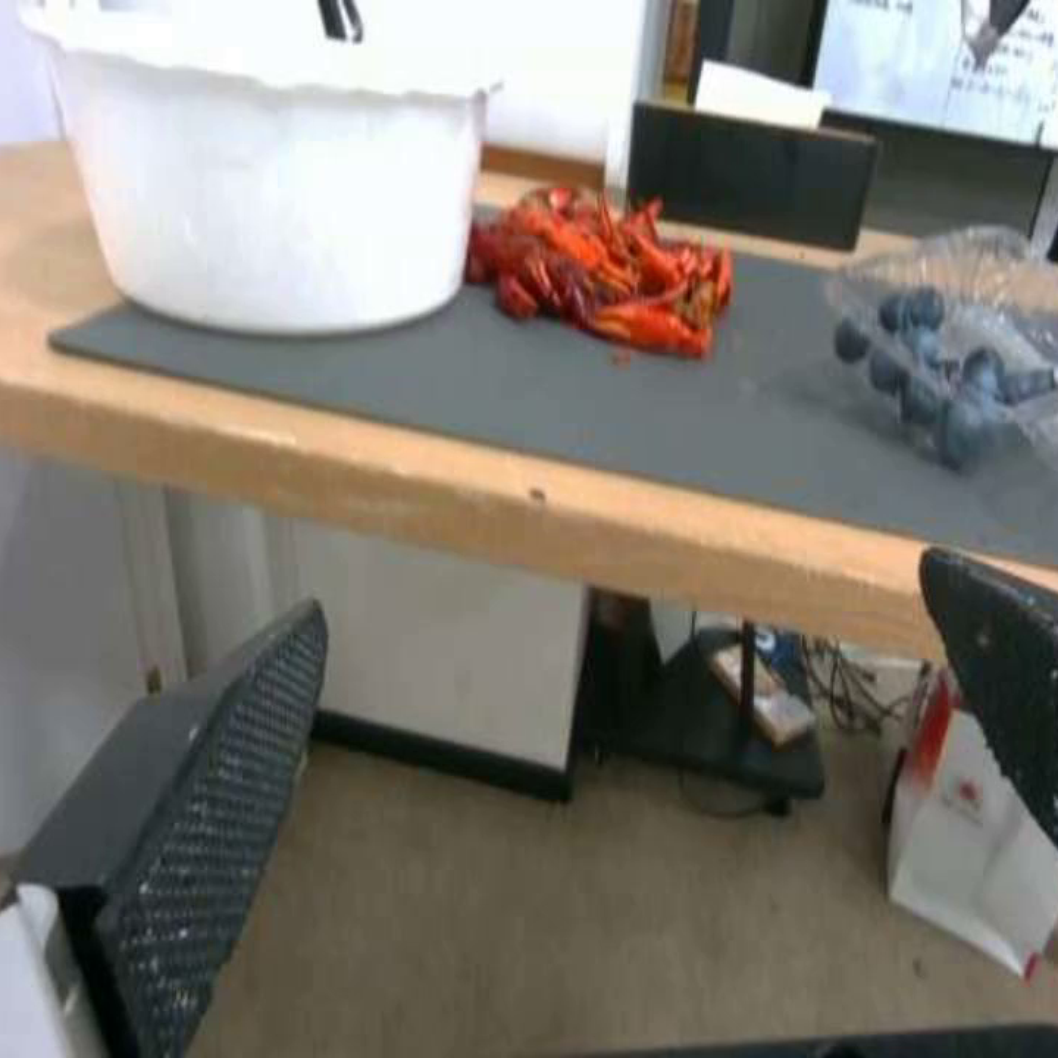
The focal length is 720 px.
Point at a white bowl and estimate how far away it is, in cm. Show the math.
Location: (278, 185)
Opposite edges: (76, 160), (471, 202)
Span in pixels = √((471 - 76)² + (202 - 160)²) = 397 px
Actual span ≈ 17.6 cm
Depth = focal length × actual span / span in pixels = 720 × 17.6 / 397 = 31.9 cm
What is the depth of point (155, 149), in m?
0.288
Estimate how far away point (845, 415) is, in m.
0.355
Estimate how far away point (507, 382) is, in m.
0.329
